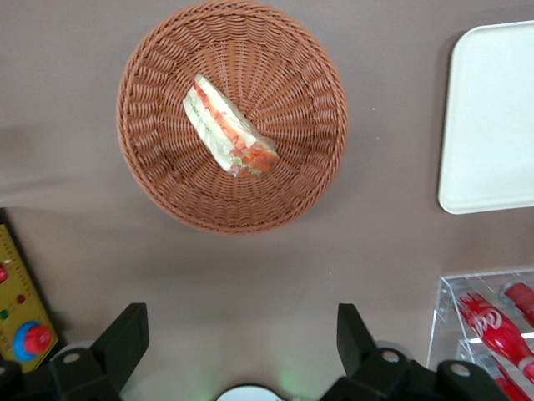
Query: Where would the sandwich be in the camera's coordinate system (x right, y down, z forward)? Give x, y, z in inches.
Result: -1.7, -3.5, 14.2
